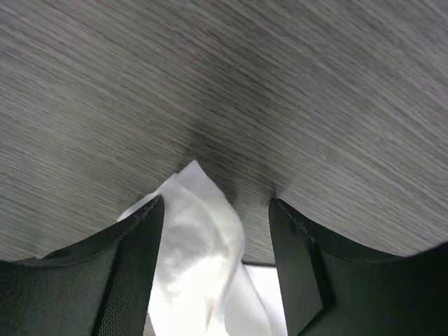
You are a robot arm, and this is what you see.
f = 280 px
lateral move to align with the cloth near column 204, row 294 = Left by 0.9 centimetres.
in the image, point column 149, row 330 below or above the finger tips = Below.
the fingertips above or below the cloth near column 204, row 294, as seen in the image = Above.
